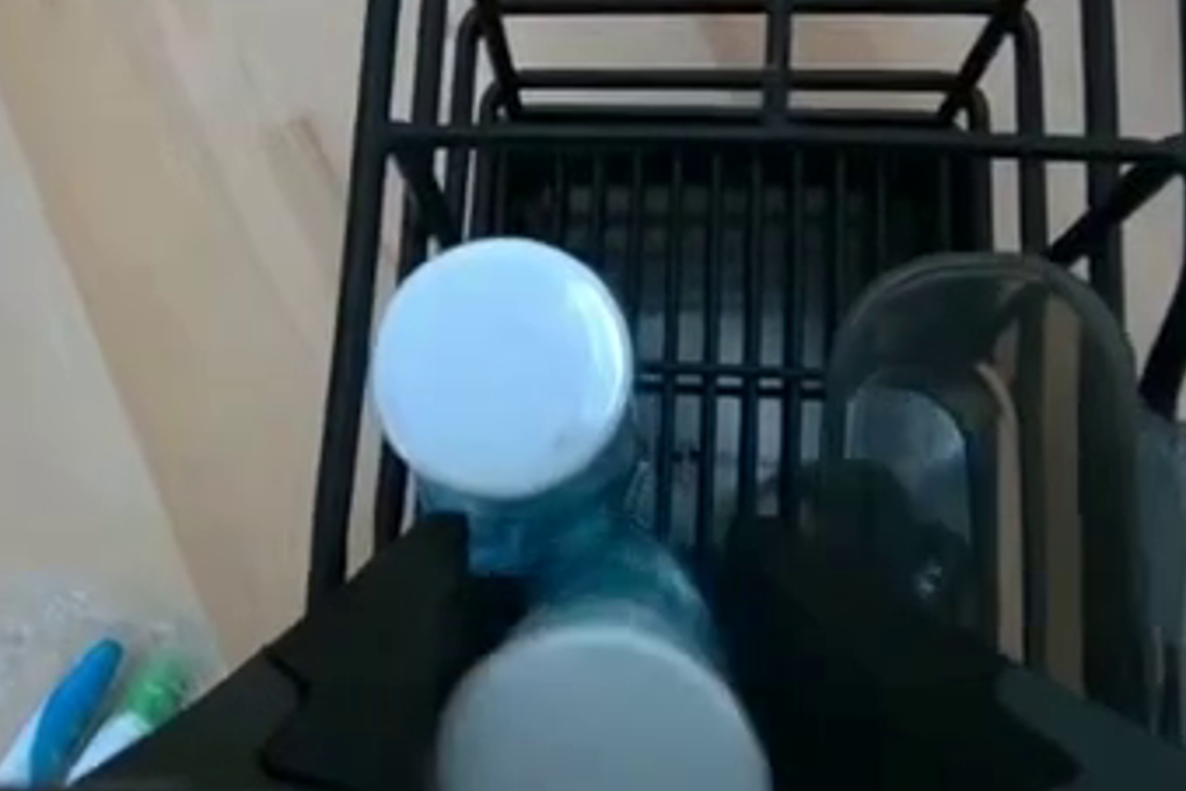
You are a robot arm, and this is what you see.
Give me the range from the camera to the round white cap at pixel column 505, row 379.
9.3 centimeters
Could you tell me the width of the round white cap at pixel column 505, row 379?
2.1 centimeters
